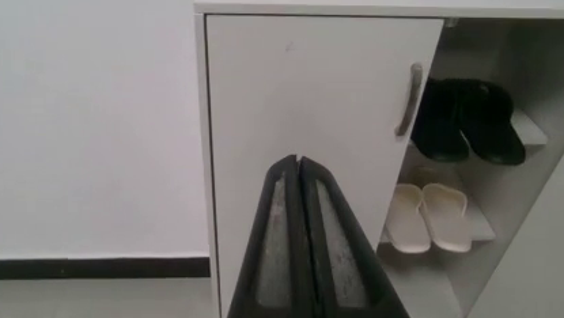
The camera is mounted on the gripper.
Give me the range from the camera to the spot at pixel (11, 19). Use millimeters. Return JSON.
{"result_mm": 730}
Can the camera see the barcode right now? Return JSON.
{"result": false}
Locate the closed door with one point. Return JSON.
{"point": [303, 131]}
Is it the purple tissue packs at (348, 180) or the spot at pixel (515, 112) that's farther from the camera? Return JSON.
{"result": null}
